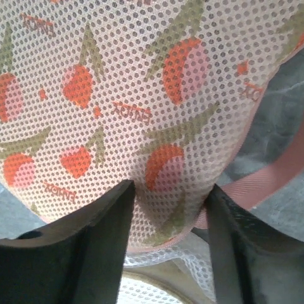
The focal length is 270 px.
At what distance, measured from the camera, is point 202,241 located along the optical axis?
190mm

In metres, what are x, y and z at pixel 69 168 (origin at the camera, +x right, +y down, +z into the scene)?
(-0.046, 0.010, 0.161)

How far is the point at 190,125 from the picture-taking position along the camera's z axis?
125 mm

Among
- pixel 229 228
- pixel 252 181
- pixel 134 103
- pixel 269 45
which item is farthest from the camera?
pixel 252 181

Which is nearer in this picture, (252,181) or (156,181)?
(156,181)

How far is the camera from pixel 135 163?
143 mm

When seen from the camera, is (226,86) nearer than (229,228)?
No

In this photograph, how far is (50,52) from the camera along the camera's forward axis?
0.147m

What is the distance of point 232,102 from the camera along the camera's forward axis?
11.6 cm

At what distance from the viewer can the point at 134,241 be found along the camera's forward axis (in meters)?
0.158

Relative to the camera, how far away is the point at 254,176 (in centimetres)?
16.6

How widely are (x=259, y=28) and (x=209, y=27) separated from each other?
0.79 inches

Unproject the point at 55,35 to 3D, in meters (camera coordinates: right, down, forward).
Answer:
(-0.048, -0.059, 0.143)

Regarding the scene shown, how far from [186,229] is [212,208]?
0.034 m

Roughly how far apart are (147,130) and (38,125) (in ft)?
0.225

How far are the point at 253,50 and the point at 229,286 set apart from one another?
0.289 ft

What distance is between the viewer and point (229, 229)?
8.1 centimetres
